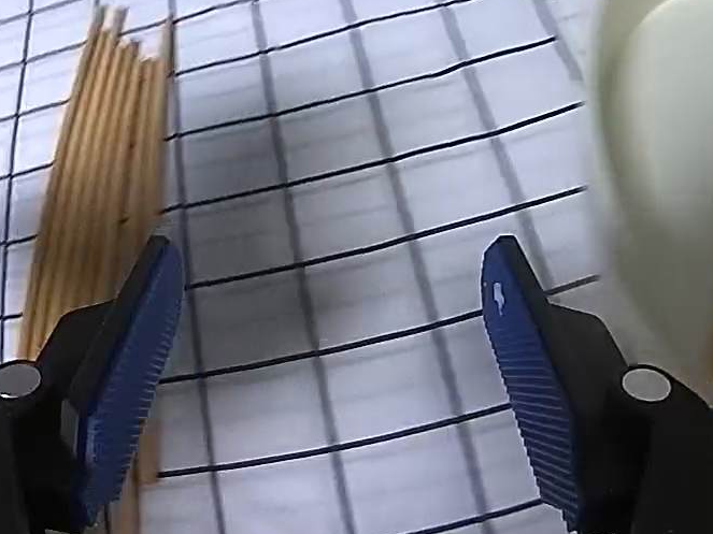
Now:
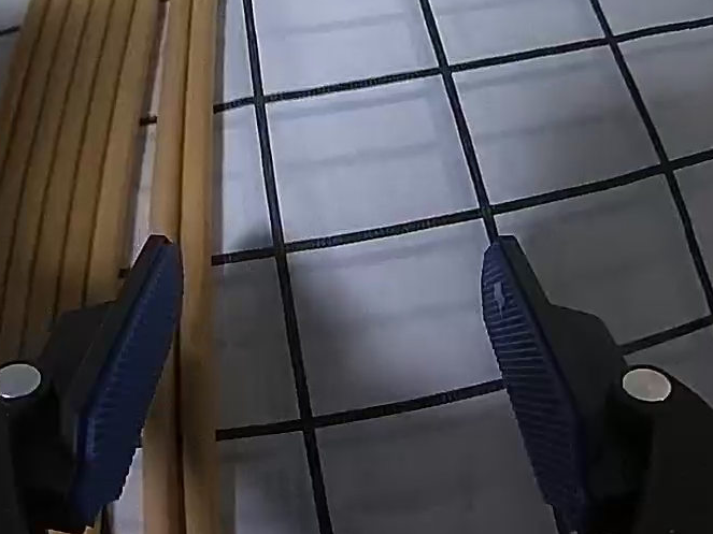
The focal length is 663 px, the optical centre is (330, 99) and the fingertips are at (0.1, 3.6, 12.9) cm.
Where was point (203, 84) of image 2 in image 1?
[153, 203]
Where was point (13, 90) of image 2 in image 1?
[49, 205]
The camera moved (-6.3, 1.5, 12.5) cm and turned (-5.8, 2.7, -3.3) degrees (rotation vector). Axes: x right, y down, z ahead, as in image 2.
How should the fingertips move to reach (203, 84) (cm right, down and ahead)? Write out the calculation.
In image 1: (153, 203)
Lens distortion: too large to triangulate
Estimated depth ~ 16.5 cm
Right of the camera = (x - centre x) * depth / focal length = (203 - 330) * 16.5 / 663 = -3.2 cm
Down from the camera = (y - centre y) * depth / focal length = (84 - 99) * 16.5 / 663 = -0.4 cm
From the fingertips = (right, down, depth) - fingertips = (-3.2, -0.4, 16.5) - (0.1, 3.6, 12.9) = (-3.3, -4.0, 3.6) cm
Between the fingers? no
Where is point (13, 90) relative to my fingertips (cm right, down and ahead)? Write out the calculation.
In image 1: (49, 205)
Lens distortion: too large to triangulate
Estimated depth ~ 16.8 cm
Right of the camera ~ -8.8 cm
Down from the camera ~ -0.2 cm
From the fingertips = (right, down, depth) - fingertips = (-8.8, -0.2, 16.8) - (0.1, 3.6, 12.9) = (-8.9, -3.8, 3.9) cm
Between the fingers? no
